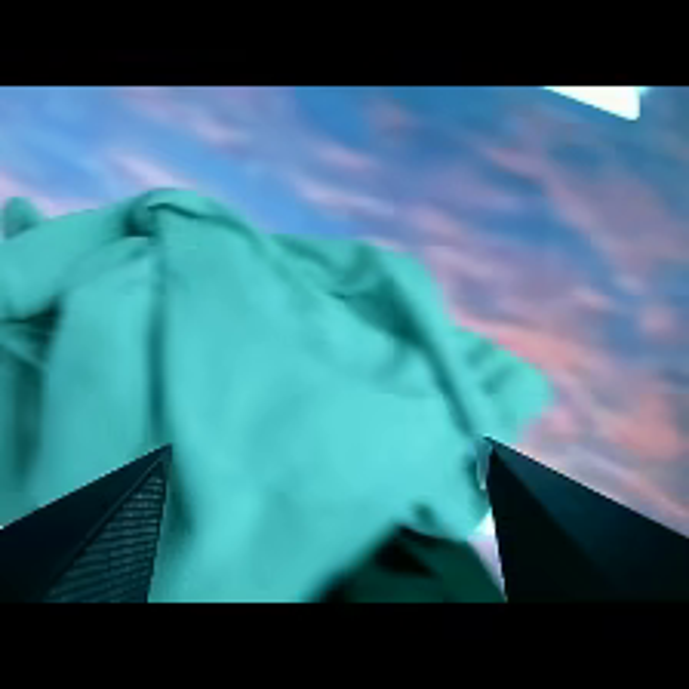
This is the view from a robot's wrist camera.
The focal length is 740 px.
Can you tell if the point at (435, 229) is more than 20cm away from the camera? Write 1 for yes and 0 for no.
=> 1
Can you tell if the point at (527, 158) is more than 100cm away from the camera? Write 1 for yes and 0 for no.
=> 0
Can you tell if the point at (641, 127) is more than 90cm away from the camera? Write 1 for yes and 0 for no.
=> 0
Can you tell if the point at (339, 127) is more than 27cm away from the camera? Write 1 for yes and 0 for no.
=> 1
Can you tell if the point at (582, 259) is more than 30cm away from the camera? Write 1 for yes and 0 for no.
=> 1
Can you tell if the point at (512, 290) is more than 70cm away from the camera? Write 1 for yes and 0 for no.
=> 0
